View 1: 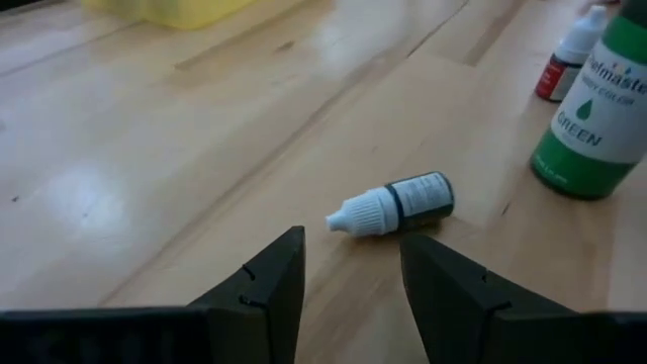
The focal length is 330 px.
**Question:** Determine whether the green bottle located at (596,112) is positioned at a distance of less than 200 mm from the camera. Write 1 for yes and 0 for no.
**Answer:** 1

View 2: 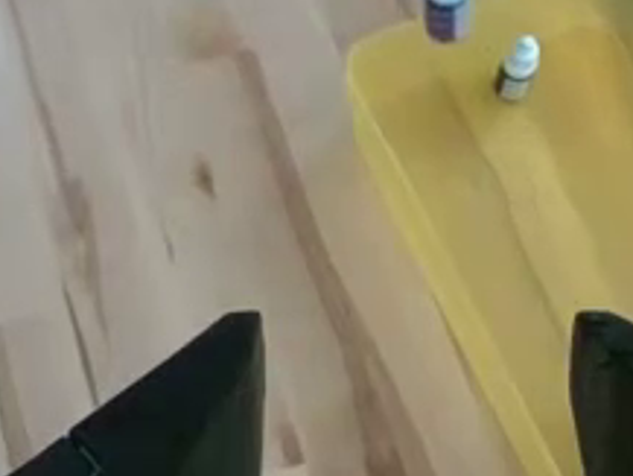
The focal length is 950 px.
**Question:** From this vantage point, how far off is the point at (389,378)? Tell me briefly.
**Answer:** 473 mm from the camera.

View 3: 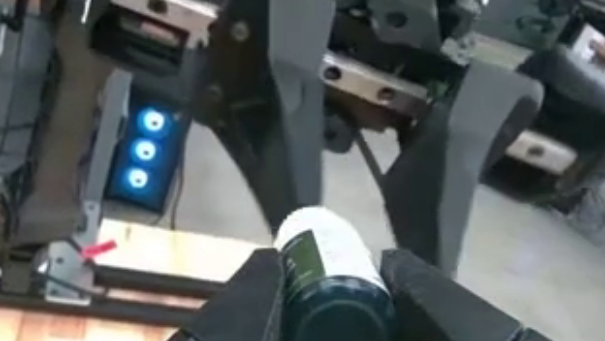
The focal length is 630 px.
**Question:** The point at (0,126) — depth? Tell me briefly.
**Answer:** Looks like 2073 mm.

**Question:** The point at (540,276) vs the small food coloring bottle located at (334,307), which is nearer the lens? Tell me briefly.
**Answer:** The small food coloring bottle located at (334,307), I think.

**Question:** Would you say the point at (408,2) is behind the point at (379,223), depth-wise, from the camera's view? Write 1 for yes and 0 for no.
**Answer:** 0

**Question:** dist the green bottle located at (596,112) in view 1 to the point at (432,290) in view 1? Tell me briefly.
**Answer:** Estimated: 94 mm.

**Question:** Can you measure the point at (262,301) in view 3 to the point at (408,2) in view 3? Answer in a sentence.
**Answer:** It comes to 142 mm.

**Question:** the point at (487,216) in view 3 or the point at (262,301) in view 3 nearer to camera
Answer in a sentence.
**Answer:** The point at (262,301) in view 3 sits closer.

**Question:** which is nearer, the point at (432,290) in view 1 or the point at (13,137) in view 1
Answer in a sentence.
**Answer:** The closer one is the point at (432,290) in view 1.

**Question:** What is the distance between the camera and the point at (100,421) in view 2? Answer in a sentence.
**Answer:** It's roughly 79 mm from the lens.

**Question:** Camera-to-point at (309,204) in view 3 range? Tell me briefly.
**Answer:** 157 mm or so.

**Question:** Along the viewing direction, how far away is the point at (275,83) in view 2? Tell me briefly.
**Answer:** Roughly 524 mm.

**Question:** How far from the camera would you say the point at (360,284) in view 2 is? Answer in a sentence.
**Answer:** It's about 488 mm away.

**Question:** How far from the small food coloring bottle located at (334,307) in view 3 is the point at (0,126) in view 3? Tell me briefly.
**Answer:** approx 2232 mm

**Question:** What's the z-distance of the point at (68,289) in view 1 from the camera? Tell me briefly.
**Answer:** 115 mm or so.

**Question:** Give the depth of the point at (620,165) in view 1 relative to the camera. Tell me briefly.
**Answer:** Close to 122 mm.

